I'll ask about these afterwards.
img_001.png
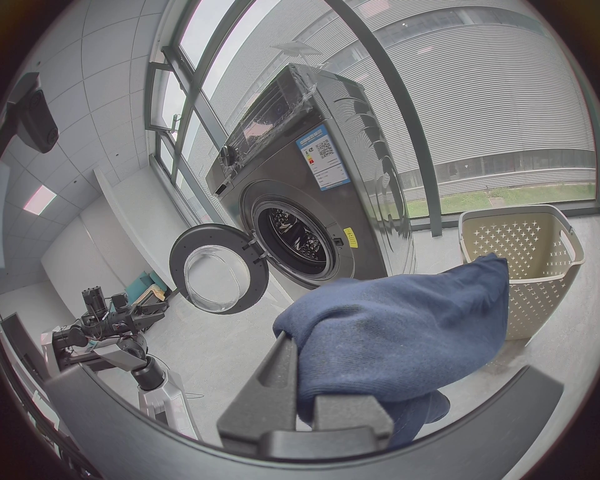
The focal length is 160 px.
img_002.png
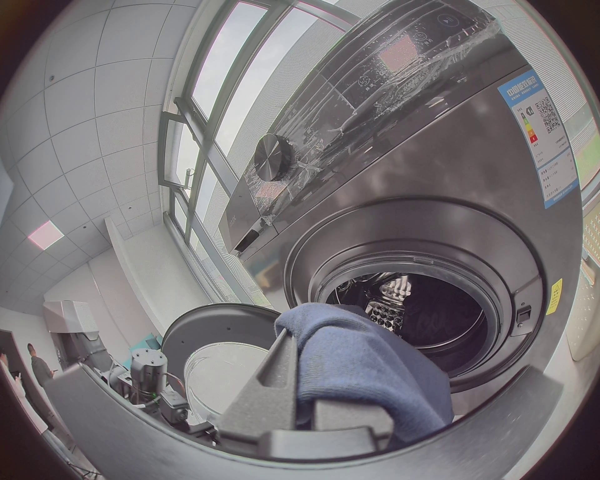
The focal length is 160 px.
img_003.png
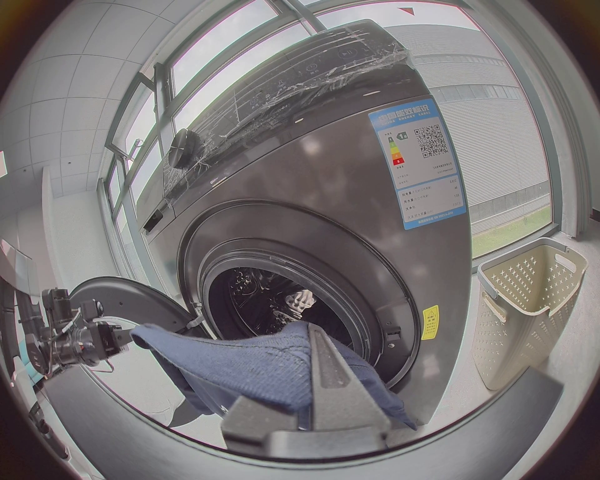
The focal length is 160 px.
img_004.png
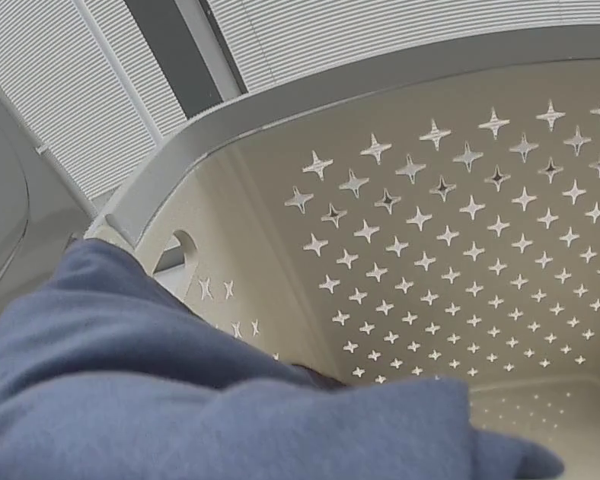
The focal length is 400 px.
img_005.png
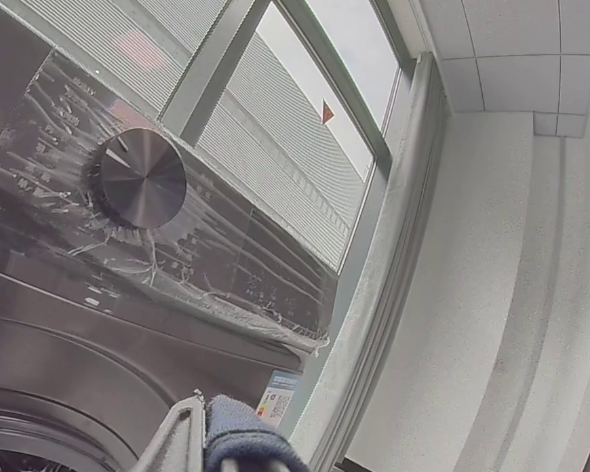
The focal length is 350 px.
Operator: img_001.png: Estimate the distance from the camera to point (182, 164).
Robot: The depth of point (182, 164) is 230.4 centimetres.
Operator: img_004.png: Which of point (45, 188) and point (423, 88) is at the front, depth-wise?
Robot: Between point (45, 188) and point (423, 88), the one more in the foreground is point (423, 88).
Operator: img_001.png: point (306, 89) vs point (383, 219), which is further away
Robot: Out of point (306, 89) and point (383, 219), the one further from the camera is point (383, 219).
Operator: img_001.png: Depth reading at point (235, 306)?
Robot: Point (235, 306) has a depth from the camera of 71.5 centimetres.
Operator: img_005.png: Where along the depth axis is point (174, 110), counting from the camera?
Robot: In camera coordinates, point (174, 110) has a depth of 102.4 centimetres.
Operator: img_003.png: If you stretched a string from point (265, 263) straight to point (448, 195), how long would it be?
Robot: A string stretched from point (265, 263) to point (448, 195) would measure 20.7 centimetres.
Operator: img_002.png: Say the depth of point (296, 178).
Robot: In camera coordinates, point (296, 178) has a depth of 18.3 centimetres.
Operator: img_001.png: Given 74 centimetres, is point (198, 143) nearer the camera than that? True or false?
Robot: False.
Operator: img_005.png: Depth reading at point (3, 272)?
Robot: In camera coordinates, point (3, 272) has a depth of 13.8 centimetres.
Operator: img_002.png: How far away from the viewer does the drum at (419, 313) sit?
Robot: The distance from the camera to the drum at (419, 313) comes out to 37.9 centimetres.
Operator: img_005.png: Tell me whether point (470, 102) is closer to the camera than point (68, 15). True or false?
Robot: False.
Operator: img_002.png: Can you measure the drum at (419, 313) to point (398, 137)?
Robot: The direct distance between the drum at (419, 313) and point (398, 137) works out to 47.7 centimetres.
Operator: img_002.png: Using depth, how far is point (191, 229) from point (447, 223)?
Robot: Measured point to point, point (191, 229) and point (447, 223) are 369.6 centimetres apart.
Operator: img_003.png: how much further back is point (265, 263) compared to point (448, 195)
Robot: Seen from the camera, point (265, 263) lies further off than point (448, 195) by about 8.8 centimetres.
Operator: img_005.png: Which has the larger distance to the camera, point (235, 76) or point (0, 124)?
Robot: Seen from the camera, of point (235, 76) and point (0, 124) the further one is point (235, 76).
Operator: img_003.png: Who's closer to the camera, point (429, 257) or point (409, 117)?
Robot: When point (429, 257) and point (409, 117) are compared by distance to the camera, the closer is point (409, 117).
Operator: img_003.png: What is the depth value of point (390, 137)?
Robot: Point (390, 137) sits 11.4 centimetres from the camera.
